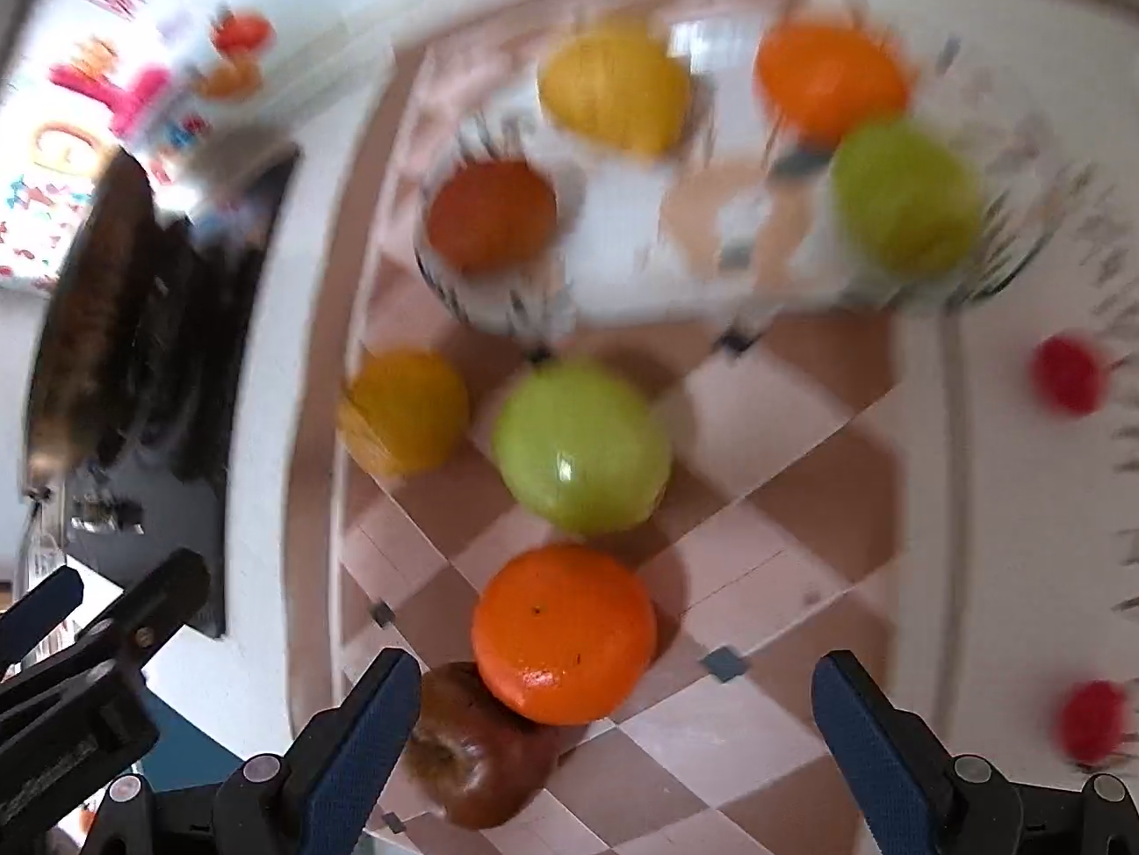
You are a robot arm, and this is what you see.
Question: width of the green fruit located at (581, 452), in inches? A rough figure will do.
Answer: Best guess: 2 in.

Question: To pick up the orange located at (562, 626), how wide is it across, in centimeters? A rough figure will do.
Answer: I'd estimate 6 cm.

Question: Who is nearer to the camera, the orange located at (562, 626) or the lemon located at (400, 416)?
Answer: That's the orange.

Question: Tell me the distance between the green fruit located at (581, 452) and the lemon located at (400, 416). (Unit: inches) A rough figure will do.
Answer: Close to 3 in.

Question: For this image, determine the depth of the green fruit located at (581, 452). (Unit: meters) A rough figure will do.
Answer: That's 0.16 m.

